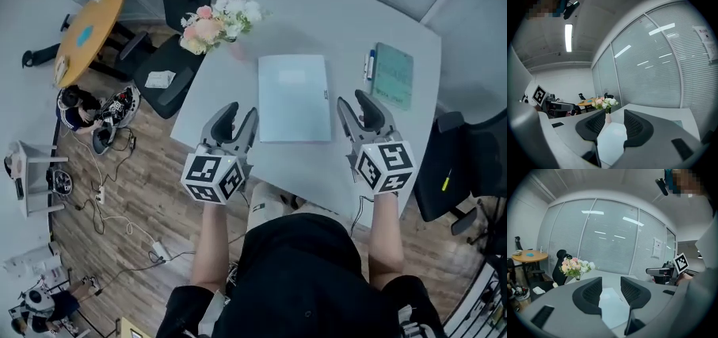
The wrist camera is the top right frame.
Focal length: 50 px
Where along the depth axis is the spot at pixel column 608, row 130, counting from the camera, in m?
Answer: 0.399 m
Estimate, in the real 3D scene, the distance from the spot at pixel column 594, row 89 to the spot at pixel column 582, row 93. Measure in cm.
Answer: 79.0 cm
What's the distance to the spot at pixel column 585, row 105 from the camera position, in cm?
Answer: 142.6 cm
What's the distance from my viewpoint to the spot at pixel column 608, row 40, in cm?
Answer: 125.2 cm
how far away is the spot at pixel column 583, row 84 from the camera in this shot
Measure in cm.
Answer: 283.3 cm
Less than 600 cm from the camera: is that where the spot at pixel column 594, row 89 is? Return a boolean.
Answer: true
